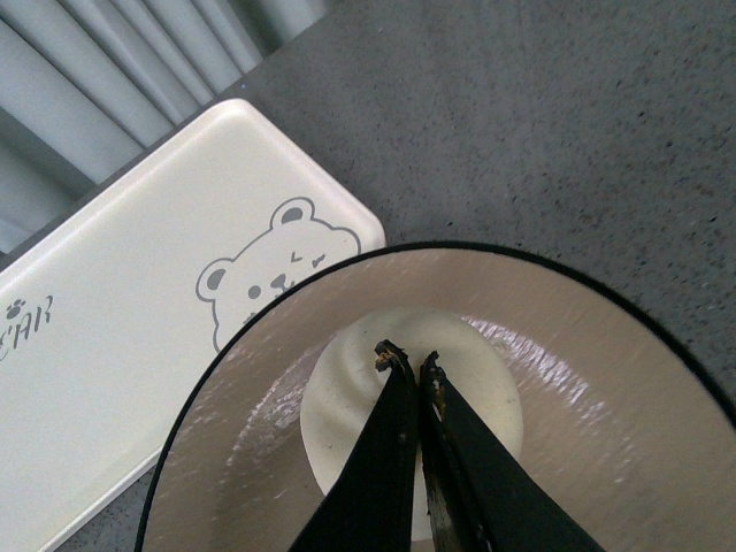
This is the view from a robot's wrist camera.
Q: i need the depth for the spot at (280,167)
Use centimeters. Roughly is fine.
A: About 36 centimeters.
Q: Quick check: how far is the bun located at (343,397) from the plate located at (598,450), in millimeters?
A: They're about 104 millimeters apart.
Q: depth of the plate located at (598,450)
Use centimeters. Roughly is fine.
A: Around 16 centimeters.
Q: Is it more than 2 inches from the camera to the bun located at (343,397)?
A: Yes.
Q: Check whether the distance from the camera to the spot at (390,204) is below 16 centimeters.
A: No.
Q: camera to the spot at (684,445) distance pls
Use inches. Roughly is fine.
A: About 6 inches.
